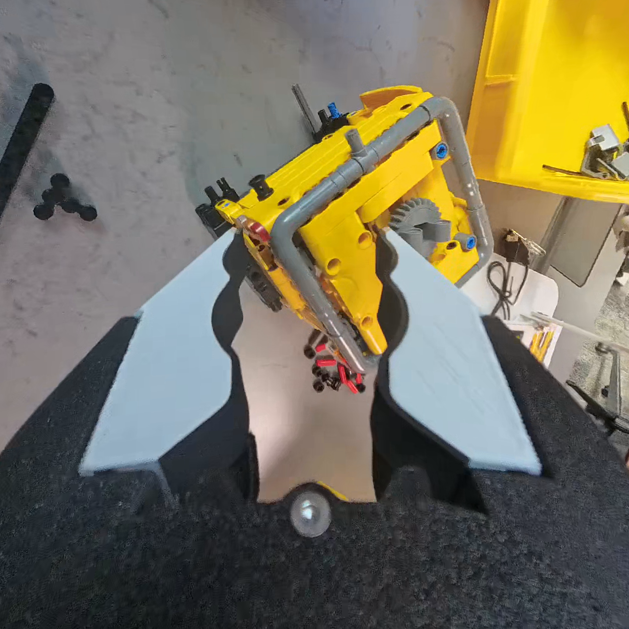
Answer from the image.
* **the point at (466, 92) distance from viewpoint:** 27.0 centimetres
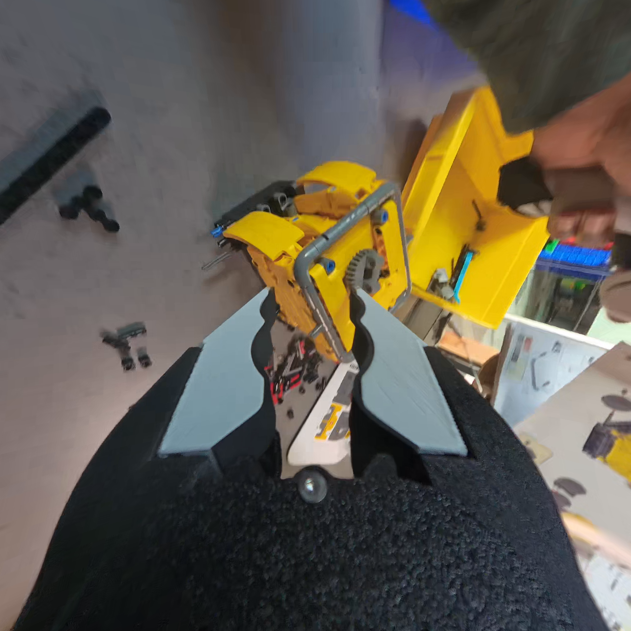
* **the point at (386, 342) distance from viewpoint:** 9.5 centimetres
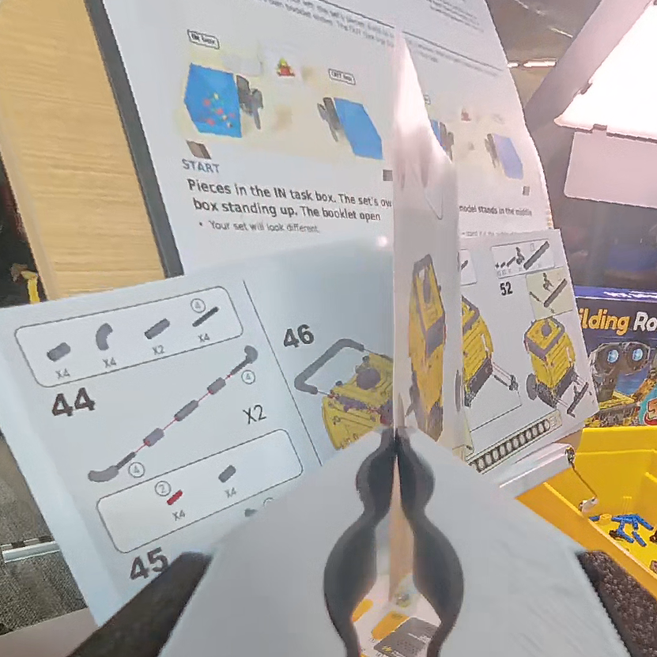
* **the point at (177, 601) distance from viewpoint:** 8.4 centimetres
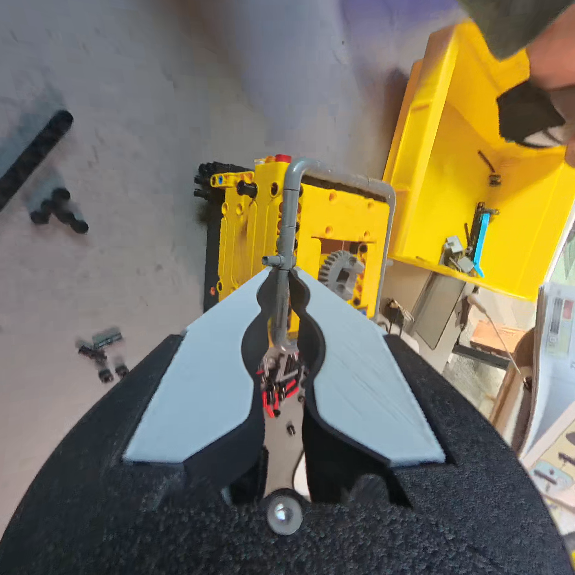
* **the point at (320, 492) distance from viewpoint:** 34.6 centimetres
